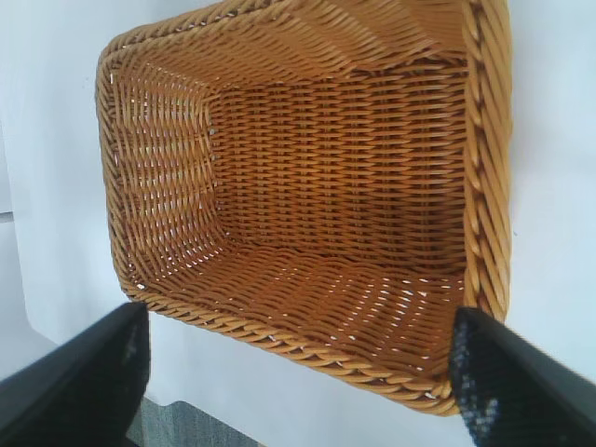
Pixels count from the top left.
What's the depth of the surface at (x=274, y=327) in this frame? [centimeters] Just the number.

26.3

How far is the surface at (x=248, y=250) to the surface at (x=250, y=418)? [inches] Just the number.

5.6

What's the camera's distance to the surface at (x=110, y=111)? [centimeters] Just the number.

33.0

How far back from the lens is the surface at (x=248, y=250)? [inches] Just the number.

14.3

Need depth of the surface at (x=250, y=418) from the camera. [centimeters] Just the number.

39.5

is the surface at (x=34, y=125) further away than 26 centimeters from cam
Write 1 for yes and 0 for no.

1

